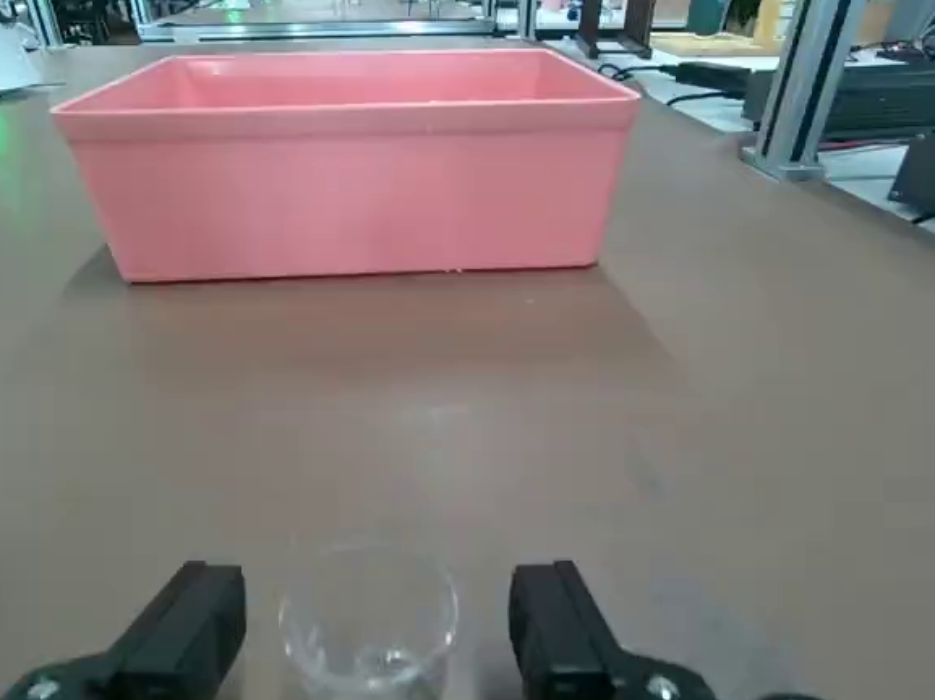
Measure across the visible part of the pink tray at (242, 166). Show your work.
Actual size: about 30.0 cm
Edge pixels: (80, 171), (621, 152)
Apparent size = sqrt((621 - 80)^2 + (171 - 152)^2) = 541 px
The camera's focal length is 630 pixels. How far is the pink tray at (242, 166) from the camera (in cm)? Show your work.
Depth = focal length * actual size / apparent size = 630 * 30.0 / 541 = 34.9 cm
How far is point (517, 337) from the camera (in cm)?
32.9
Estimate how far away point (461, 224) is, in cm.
37.3
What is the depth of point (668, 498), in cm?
23.1
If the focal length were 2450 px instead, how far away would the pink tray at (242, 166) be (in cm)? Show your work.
Depth = focal length * actual size / apparent size = 2450 * 30.0 / 541 = 135.9 cm
